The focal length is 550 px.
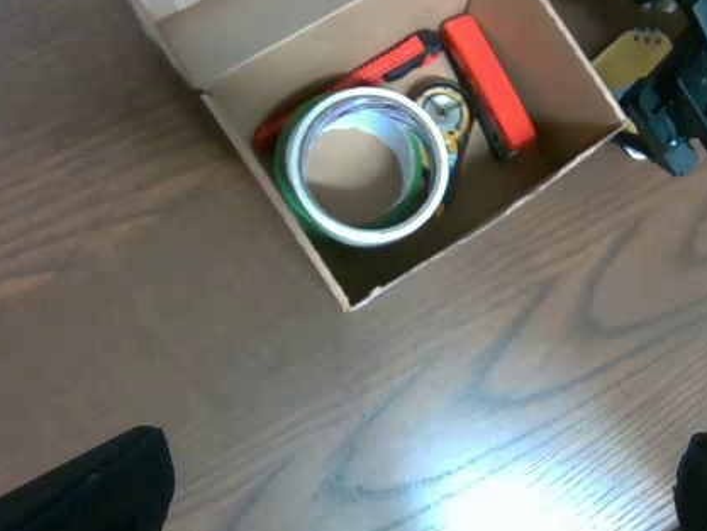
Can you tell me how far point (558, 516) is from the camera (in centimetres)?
36.8

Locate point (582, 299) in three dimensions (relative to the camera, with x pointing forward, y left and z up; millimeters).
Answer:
(383, -166, -25)

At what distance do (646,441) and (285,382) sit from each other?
0.855 ft

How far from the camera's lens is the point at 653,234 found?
38.9cm

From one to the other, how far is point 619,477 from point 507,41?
1.026 feet

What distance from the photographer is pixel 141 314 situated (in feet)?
1.246

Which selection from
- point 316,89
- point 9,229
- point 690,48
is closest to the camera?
point 690,48

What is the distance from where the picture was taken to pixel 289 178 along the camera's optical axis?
309 mm

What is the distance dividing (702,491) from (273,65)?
0.287m

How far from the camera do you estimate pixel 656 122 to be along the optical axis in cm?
31.4

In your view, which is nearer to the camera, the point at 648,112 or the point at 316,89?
the point at 648,112

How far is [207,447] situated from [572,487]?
25.0cm

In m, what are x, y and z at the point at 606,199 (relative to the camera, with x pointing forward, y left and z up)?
(0.391, -0.188, 0.049)

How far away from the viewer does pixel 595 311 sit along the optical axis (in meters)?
0.383

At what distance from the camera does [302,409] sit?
37.4 cm

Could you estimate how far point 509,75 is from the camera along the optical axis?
0.369 meters

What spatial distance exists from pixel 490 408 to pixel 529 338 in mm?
56

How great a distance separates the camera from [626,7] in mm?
407

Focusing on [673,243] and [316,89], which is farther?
[673,243]

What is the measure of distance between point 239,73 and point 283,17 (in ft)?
0.142

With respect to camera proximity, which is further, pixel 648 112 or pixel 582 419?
pixel 582 419

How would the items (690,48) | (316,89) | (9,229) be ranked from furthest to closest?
1. (9,229)
2. (316,89)
3. (690,48)

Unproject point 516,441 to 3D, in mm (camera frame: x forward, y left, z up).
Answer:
(373, -114, -123)
